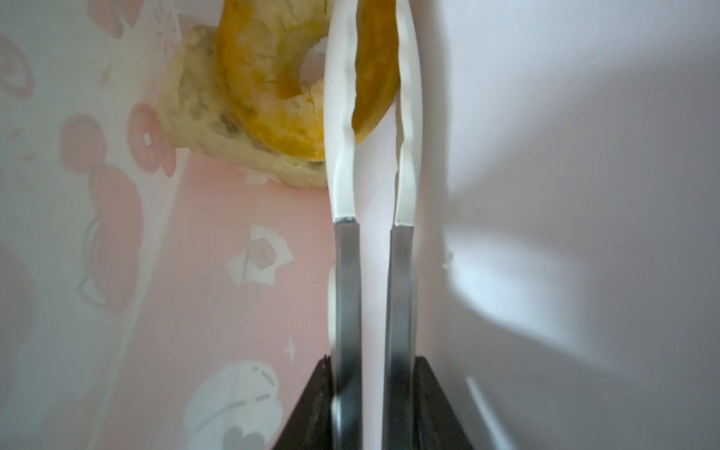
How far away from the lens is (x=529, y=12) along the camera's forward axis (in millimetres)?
59

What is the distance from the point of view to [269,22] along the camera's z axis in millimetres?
116

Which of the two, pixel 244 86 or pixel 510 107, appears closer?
pixel 510 107

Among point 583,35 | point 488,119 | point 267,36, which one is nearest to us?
point 583,35

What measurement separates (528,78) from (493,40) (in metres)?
0.017

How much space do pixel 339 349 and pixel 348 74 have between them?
7.5 centimetres

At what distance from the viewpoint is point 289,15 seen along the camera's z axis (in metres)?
0.115

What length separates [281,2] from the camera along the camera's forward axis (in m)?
0.113

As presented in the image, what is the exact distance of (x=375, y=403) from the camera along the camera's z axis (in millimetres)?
132

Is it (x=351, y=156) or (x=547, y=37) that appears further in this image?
(x=351, y=156)

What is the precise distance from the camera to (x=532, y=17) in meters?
0.058

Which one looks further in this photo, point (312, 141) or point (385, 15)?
point (312, 141)

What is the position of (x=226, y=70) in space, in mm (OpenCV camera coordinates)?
(-61, -66, 124)

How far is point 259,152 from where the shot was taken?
0.143m

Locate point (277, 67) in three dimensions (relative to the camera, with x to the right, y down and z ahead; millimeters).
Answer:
(-37, -68, 123)

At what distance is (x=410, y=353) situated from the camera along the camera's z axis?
0.257 feet

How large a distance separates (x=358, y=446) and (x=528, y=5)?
10.1 centimetres

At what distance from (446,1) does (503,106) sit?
4.6 cm

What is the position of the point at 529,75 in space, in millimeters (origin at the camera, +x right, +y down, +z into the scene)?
(39, -32, 60)

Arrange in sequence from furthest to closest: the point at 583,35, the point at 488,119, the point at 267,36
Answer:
the point at 267,36, the point at 488,119, the point at 583,35

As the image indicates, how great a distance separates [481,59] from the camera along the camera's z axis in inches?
2.87

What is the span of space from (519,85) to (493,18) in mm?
21

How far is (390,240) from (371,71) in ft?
0.181
